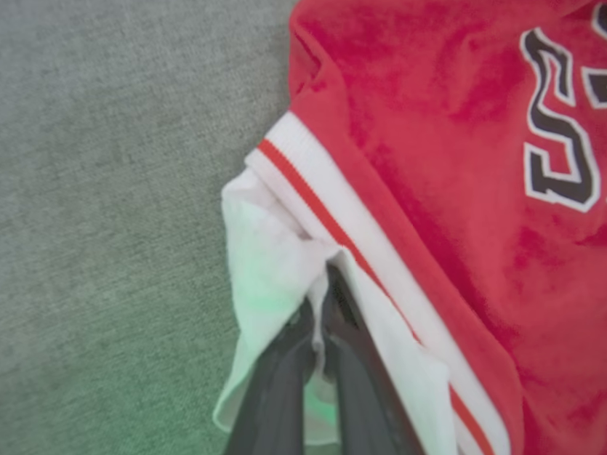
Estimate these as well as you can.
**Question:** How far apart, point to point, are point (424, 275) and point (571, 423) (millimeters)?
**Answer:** 79 mm

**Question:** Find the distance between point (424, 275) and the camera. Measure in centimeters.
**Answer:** 11.6 cm

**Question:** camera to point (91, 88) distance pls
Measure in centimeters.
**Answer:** 13.9 cm

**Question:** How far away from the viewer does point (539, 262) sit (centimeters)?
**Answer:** 12.6 cm

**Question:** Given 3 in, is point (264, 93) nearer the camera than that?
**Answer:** No

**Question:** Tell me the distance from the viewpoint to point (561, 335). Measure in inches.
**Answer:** 4.8 in

